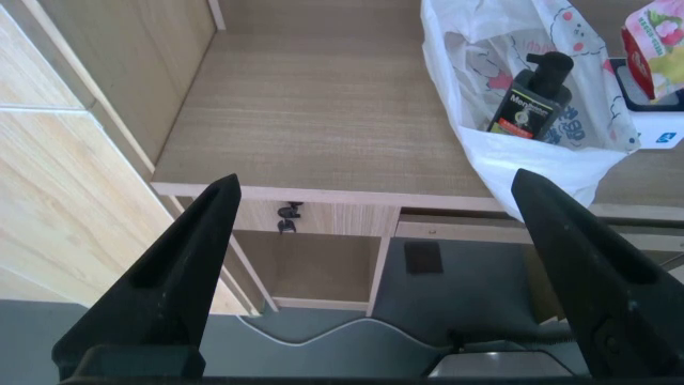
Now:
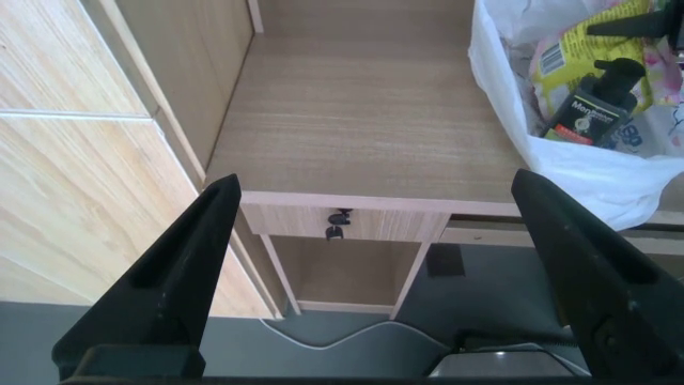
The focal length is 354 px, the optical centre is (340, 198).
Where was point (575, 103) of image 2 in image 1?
[513, 96]
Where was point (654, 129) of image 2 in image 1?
[595, 124]
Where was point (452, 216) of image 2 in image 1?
[402, 210]
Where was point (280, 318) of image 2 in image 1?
[257, 314]
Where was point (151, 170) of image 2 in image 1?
[97, 163]
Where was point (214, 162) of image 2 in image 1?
[164, 155]
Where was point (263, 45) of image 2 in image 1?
[225, 41]
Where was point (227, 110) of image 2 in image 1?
[182, 105]
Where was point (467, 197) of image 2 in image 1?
[411, 190]
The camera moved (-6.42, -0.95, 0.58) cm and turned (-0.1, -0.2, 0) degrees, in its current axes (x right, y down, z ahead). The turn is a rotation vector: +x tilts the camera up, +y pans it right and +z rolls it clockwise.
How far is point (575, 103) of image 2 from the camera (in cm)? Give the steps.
In image 1: (513, 96)
Lens distortion: small
Corrected for the turn = (513, 96) rotated by (0.1, 0.2, 0) degrees = (515, 95)
Parallax in x = 515 - 575 = -60 px
Pixels from centre = 515 - 340 = 175 px
Depth = (focal length * move right - pixels from centre * move ahead) / parallax = (354 * (-6.42) - 175 * 0.58) / (-60) = (-2272.68 - 101.5) / (-60) = -2374.18 / (-60) = 39.6 cm
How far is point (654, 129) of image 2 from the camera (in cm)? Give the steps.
In image 1: (595, 124)
Lens distortion: small
Corrected for the turn = (595, 124) rotated by (0.1, 0.2, 0) degrees = (597, 123)
Parallax in x = 597 - 654 = -57 px
Pixels from centre = 597 - 340 = 257 px
Depth = (focal length * move right - pixels from centre * move ahead) / parallax = (354 * (-6.42) - 257 * 0.58) / (-57) = (-2272.68 - 149.06) / (-57) = -2421.74 / (-57) = 42.5 cm
